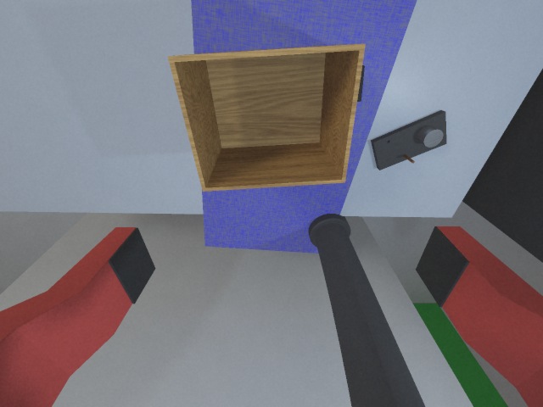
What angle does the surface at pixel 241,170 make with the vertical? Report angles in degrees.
0
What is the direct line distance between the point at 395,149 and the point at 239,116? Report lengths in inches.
10.8
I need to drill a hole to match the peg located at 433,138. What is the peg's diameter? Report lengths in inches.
1.2
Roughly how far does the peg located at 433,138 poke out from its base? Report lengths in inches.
0.8
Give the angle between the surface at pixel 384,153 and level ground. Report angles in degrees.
0
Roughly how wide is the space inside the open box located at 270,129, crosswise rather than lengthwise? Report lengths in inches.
5.3
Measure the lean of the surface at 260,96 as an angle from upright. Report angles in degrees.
90
